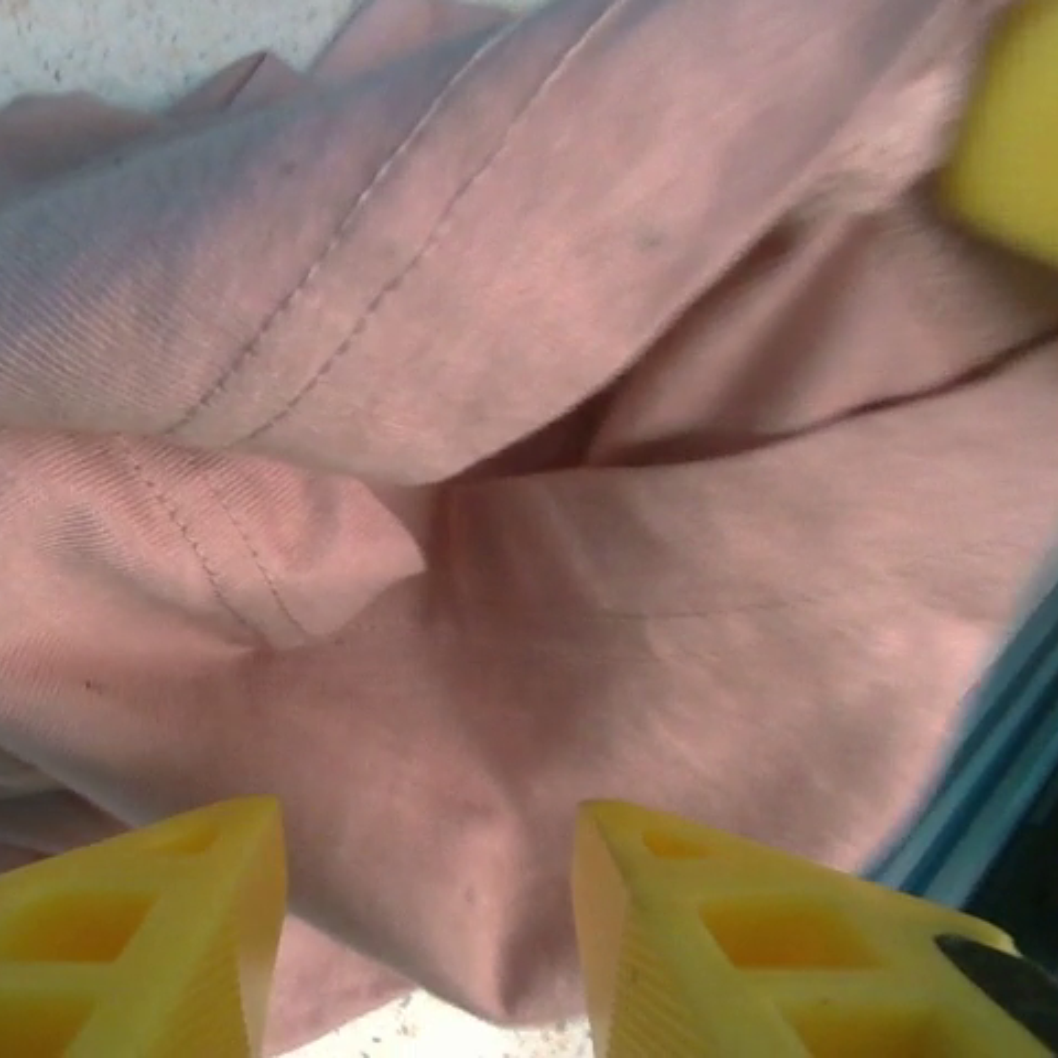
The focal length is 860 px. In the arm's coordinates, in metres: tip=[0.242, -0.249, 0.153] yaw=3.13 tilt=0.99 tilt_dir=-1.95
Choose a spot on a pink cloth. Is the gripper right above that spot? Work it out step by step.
Pink cloth: at (463, 430)
Spot straight below the gripper: (323, 856)
Error right in the image ≈ -0.011 m, after correcting for the viewing angle (in raw pixels, the point is right of the landing spot)
Error up in the image ≈ 0.035 m
Image right, in the arm's axes = (cos(yaw), sin(yaw)) = (cos(3.13), sin(3.13)) = (-1.000, 0.012)
Image up, in the arm's axes = (-sin(yaw), cos(yaw)) = (-0.012, -1.000)
Move = error right × image right + error up × image up = -0.011 × (-1.000, 0.012) + 0.035 × (-0.012, -1.000) = (0.011, -0.035) m
Goal = tip + move = (0.242, -0.249) + (0.011, -0.035) = (0.253, -0.284) m
Length of the move = √(0.011² + (-0.035)²) = 0.037 m
Lined up (within 0.02 m)? 0.037 ≥ 0.02, so no
